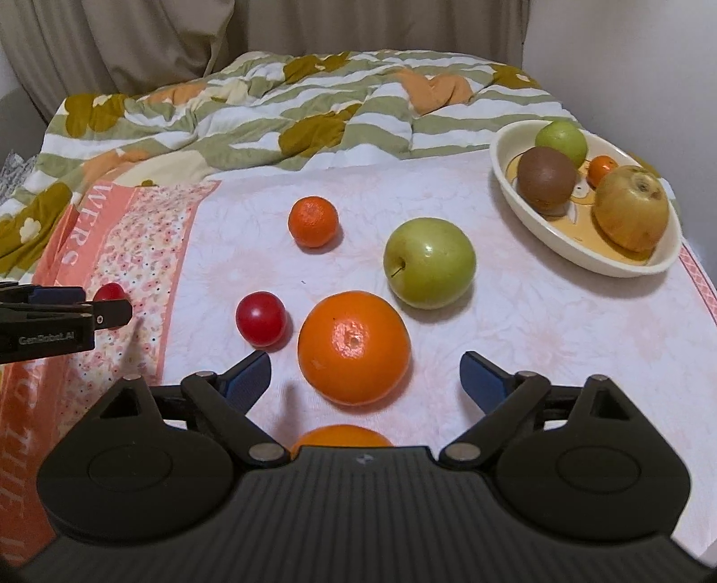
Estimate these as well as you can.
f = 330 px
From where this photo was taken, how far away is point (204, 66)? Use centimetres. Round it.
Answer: about 101 centimetres
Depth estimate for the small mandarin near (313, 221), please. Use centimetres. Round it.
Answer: about 23 centimetres
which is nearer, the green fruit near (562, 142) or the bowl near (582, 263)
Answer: the bowl
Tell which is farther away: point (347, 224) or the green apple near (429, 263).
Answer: point (347, 224)
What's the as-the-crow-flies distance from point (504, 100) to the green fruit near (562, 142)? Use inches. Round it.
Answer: about 25 inches
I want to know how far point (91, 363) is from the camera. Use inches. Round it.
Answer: about 7 inches
